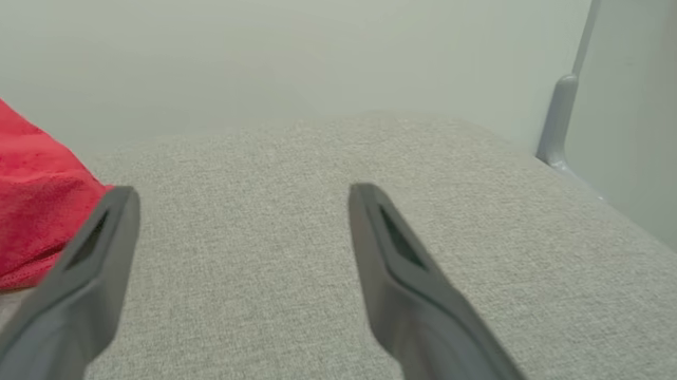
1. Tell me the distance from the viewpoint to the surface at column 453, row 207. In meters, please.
0.373 m.
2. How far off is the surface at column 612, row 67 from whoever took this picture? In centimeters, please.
About 197.1 cm from the camera.
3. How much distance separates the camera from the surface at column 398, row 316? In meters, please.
Looks like 0.087 m.
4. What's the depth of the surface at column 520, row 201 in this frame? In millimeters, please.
It's about 392 mm away.
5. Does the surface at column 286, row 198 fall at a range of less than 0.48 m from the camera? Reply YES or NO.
YES
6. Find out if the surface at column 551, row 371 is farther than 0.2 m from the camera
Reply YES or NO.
YES
